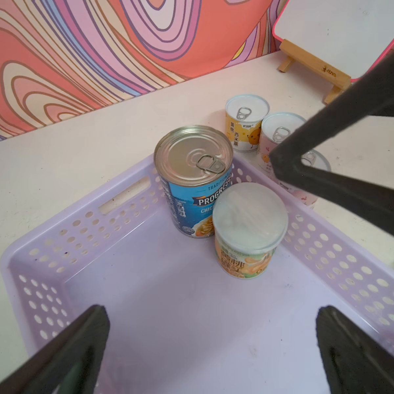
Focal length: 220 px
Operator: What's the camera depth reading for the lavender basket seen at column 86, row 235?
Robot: roughly 26.1 cm
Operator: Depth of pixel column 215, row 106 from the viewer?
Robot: roughly 46.9 cm
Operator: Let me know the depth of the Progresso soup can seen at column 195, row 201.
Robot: roughly 23.3 cm
